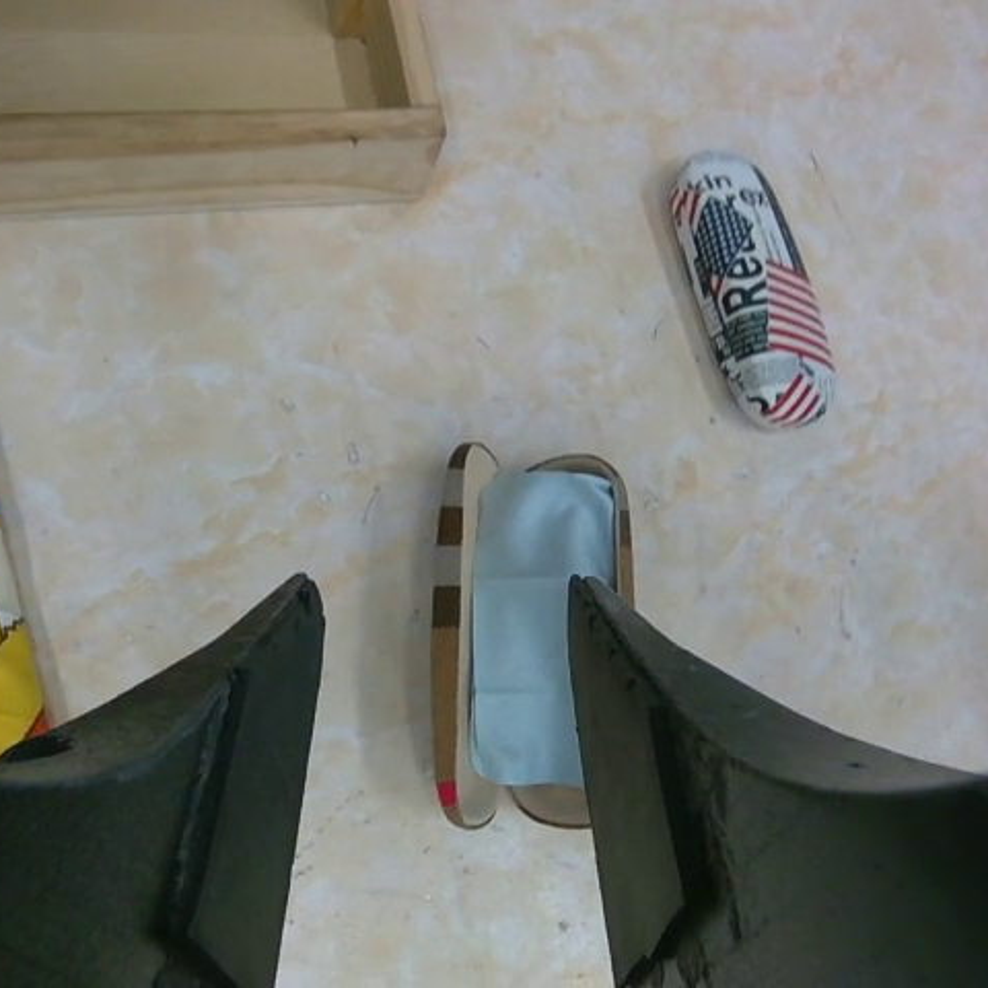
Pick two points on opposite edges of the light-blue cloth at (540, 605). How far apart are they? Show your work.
True size ≈ 13.5 cm
Endpoints: (524, 784), (553, 473)
Apparent size = √((553 − 524)² + (784 − 473)²) = 312 px
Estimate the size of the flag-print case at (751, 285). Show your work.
True size ≈ 15.5 cm
Endpoints: (707, 153), (798, 425)
Apparent size = √((798 − 707)² + (425 − 153)²) = 287 px
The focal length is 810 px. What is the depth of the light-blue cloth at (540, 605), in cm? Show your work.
Distance from the camera = focal length × true size ÷ apparent size = 810 × 13.5 ÷ 312 = 35.0 cm
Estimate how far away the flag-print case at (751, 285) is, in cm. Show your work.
Distance from the camera = focal length × true size ÷ apparent size = 810 × 15.5 ÷ 287 = 43.7 cm
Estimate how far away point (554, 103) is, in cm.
46.0
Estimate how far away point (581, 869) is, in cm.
35.7
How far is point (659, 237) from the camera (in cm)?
45.5
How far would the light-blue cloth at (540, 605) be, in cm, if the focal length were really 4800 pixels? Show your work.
Distance from the camera = focal length × true size ÷ apparent size = 4800 × 13.5 ÷ 312 = 207.7 cm
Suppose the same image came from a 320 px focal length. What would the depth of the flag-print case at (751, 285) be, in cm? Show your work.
Distance from the camera = focal length × true size ÷ apparent size = 320 × 15.5 ÷ 287 = 17.3 cm
